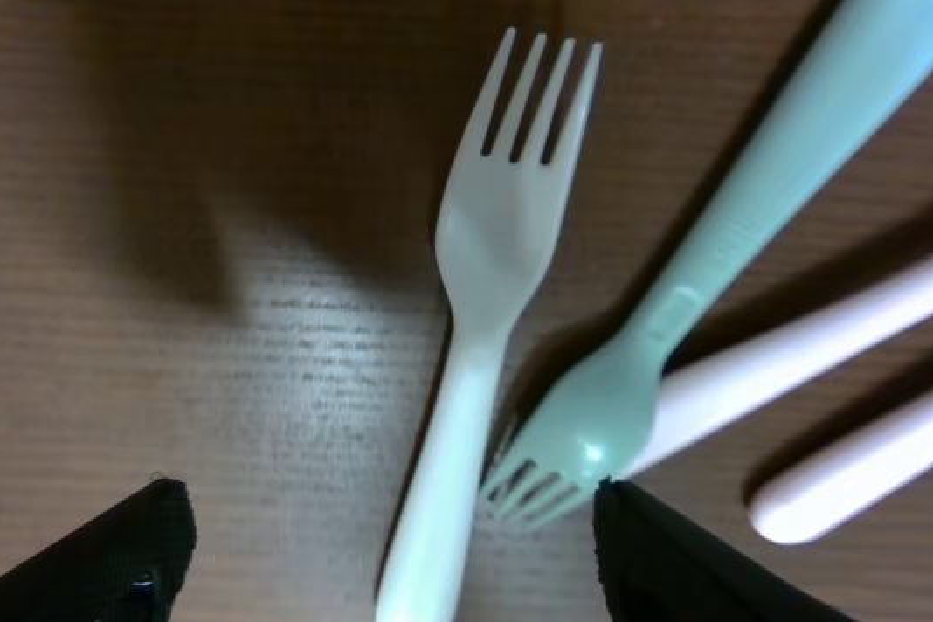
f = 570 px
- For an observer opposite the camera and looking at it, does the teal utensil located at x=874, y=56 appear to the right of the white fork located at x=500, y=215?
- no
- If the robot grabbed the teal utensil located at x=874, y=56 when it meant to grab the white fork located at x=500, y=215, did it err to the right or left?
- right
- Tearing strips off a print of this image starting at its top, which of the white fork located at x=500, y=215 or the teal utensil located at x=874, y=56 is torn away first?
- the teal utensil
